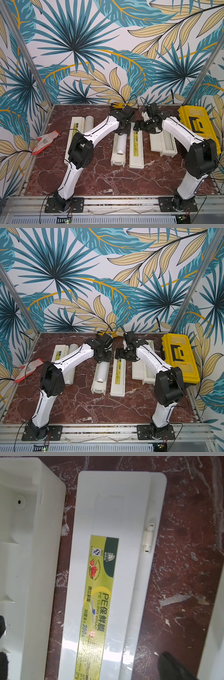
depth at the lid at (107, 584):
0.184 metres
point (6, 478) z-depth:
0.179 metres
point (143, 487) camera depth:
0.168 metres
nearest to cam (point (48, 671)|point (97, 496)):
point (97, 496)
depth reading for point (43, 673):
0.239 metres
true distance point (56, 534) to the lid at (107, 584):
0.089 metres
